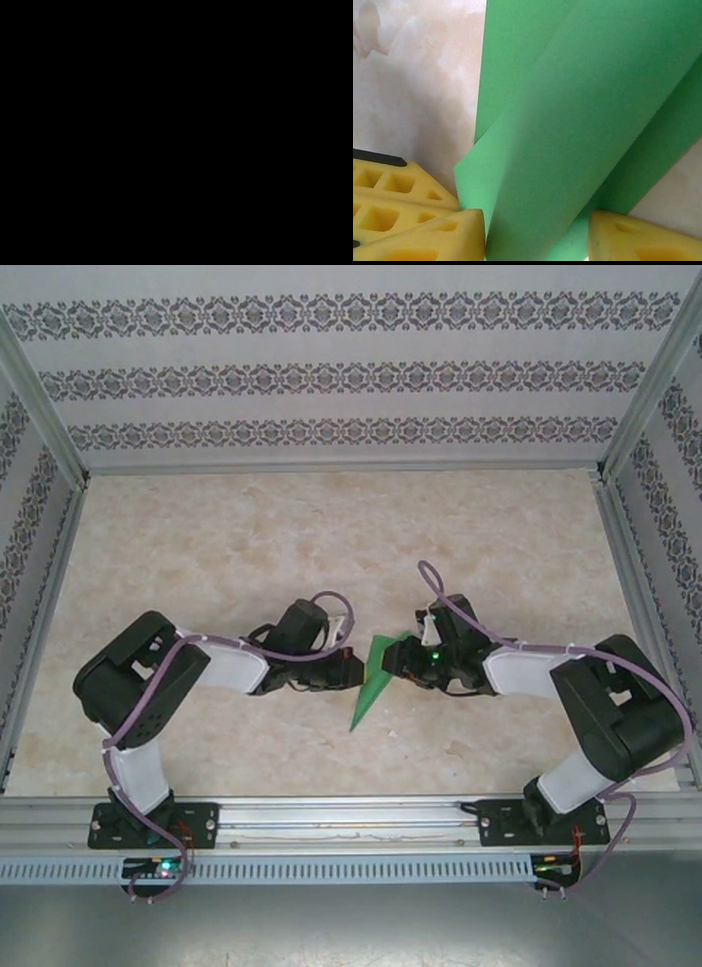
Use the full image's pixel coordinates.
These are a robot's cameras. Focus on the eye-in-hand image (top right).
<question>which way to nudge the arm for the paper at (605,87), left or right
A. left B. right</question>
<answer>B</answer>
